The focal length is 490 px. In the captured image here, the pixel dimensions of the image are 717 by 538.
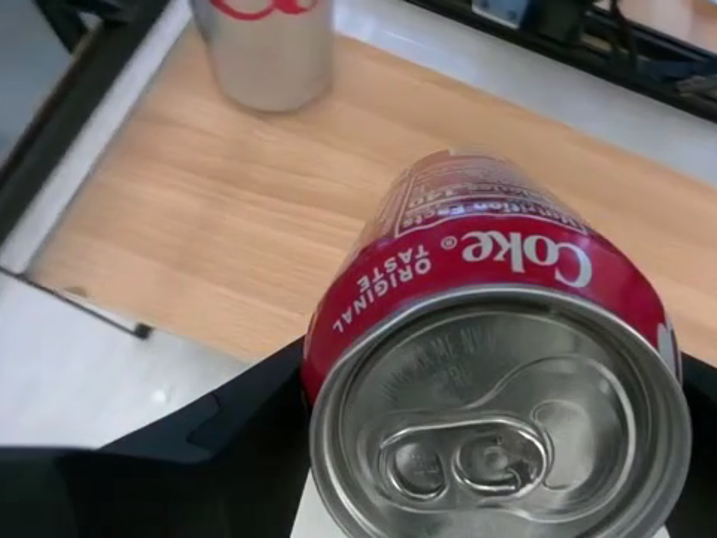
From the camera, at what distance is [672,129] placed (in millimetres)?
473

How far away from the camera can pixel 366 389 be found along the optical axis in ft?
0.231

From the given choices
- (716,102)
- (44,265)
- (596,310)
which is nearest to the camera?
(596,310)

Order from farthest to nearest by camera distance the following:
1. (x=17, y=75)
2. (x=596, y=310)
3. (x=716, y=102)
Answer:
(x=17, y=75) > (x=716, y=102) > (x=596, y=310)

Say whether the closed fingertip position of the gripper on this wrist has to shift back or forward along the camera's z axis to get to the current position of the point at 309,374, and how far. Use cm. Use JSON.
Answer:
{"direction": "back", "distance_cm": 2.6}

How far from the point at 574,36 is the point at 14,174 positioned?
1.674 ft

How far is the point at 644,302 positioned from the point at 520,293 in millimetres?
20

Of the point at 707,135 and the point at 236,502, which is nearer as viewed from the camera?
the point at 236,502

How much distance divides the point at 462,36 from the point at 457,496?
1.650 feet

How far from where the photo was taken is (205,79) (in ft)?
0.883

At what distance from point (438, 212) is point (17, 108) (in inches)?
63.51

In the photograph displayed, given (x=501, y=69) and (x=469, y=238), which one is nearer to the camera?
(x=469, y=238)

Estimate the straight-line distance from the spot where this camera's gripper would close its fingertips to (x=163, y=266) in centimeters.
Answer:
17.3

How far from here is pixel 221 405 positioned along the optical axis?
76mm

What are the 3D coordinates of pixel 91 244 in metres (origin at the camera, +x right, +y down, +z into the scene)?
(-0.124, -0.012, 0.238)

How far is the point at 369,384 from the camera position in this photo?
7.0cm

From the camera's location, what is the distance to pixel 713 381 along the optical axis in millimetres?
70

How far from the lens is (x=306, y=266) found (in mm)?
244

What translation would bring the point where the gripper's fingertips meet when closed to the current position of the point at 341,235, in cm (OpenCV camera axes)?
(-2.9, -3.7, 14.3)

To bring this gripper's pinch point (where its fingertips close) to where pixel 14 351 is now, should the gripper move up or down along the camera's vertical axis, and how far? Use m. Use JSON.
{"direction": "down", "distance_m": 0.038}

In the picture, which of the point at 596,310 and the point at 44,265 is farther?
the point at 44,265

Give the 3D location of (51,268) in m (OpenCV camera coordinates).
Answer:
(-0.139, 0.000, 0.233)

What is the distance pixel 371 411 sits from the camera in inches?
2.79

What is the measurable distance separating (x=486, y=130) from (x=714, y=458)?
9.62 inches

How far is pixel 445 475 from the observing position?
0.070 metres

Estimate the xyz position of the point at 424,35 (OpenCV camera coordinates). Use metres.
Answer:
(0.067, -0.234, 0.481)

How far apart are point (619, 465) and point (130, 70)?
479 millimetres
